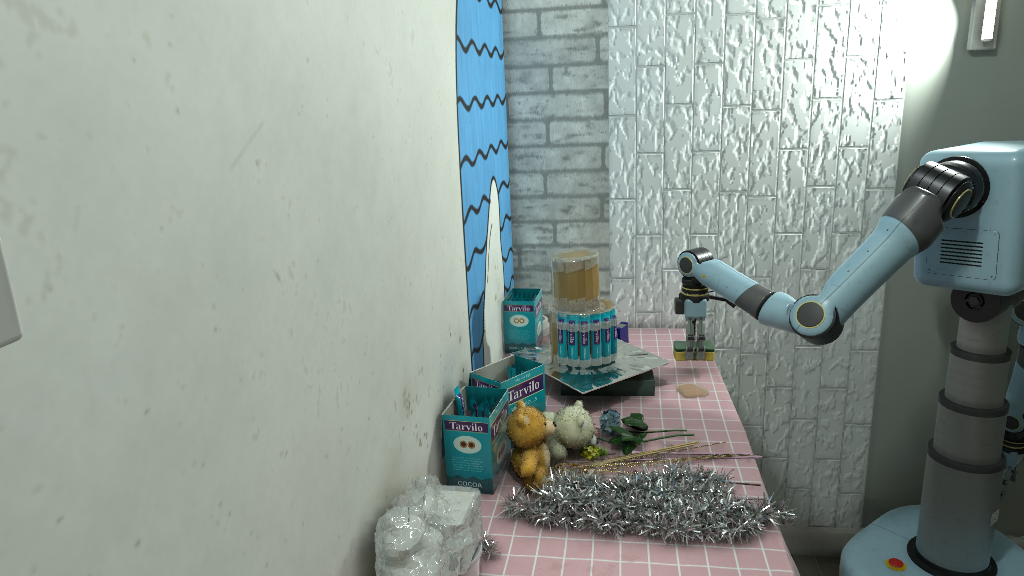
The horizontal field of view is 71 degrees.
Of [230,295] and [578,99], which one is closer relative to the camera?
[230,295]

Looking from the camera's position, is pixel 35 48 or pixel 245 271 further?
pixel 245 271

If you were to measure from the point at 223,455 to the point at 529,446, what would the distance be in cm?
76.7

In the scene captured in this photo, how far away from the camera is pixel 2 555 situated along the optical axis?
38.8 centimetres

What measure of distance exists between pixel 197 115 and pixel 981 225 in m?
1.515

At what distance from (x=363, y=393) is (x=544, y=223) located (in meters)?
1.258

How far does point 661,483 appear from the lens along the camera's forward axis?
122.6 centimetres

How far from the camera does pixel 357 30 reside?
2.959 feet

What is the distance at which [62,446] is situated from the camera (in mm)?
429

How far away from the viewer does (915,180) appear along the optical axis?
4.687ft

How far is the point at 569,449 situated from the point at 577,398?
0.255 m

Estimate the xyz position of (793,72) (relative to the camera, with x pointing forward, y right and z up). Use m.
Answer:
(1.887, 0.744, 0.570)

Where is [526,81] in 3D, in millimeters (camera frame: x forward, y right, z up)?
(2001, 41, 579)

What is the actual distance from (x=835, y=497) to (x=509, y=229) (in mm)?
1296

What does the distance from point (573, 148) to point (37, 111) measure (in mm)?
1707

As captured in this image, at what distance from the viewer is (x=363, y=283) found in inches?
36.31

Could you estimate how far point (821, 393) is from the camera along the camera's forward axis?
2.112 m

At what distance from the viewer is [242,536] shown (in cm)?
63.1

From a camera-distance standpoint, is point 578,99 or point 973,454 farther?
point 578,99

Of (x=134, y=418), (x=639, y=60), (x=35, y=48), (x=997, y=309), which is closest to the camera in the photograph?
(x=35, y=48)

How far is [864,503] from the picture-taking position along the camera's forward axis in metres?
2.192

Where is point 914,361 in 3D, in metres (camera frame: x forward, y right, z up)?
(2.051, 1.156, -0.211)

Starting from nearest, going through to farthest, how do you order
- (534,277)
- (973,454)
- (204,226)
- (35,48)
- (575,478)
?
(35,48) → (204,226) → (575,478) → (973,454) → (534,277)
